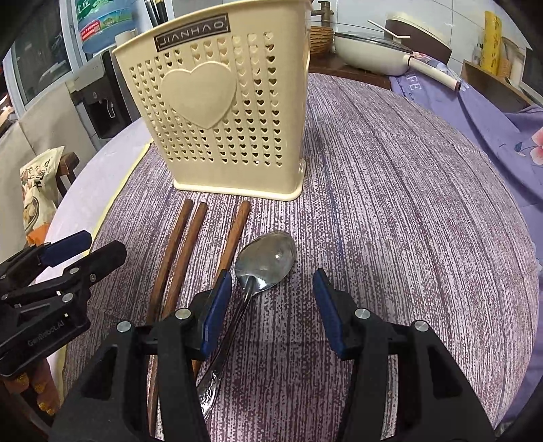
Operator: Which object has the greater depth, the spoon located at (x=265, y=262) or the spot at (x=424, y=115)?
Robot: spot at (x=424, y=115)
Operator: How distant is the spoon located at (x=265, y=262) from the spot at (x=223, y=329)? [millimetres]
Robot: 53
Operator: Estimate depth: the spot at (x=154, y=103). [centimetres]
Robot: 12
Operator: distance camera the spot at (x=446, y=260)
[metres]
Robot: 0.13
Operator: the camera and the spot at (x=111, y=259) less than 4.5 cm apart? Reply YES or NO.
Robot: NO
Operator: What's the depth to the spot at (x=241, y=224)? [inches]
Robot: 6
